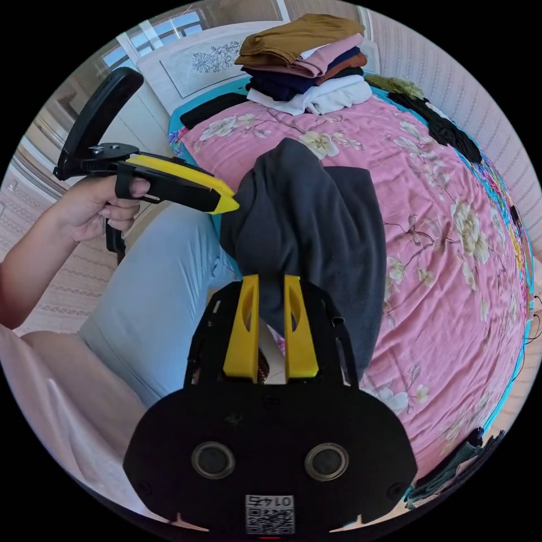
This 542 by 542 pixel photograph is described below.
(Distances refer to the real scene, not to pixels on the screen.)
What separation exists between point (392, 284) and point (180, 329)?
0.321 m

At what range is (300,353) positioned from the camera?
0.065 meters

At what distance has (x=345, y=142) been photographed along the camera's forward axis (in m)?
0.229

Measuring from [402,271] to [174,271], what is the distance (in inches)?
13.87

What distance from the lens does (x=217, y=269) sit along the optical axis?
1.104 feet

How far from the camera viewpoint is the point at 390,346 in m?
0.163

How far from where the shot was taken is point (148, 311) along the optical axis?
7.63 inches

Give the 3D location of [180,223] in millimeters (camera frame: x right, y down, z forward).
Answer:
(-168, -98, 251)

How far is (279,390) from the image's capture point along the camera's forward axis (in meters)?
0.047

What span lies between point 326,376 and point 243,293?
0.215ft

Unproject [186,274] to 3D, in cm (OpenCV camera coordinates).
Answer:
(-14.4, -0.5, 24.4)

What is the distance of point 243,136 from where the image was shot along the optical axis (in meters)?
0.264

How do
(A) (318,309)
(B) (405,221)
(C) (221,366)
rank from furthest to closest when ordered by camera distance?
(B) (405,221) > (A) (318,309) > (C) (221,366)

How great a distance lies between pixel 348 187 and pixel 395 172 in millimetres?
157

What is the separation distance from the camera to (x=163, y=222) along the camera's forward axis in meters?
0.243

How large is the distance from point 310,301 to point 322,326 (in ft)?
0.063

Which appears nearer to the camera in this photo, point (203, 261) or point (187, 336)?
point (187, 336)

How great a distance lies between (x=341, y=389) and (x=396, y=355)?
193mm

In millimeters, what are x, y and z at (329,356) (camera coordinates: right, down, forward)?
(26, 36, 63)

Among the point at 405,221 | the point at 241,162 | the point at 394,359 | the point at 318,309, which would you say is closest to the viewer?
the point at 318,309

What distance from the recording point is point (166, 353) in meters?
0.193

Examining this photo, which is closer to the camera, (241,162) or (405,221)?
(405,221)
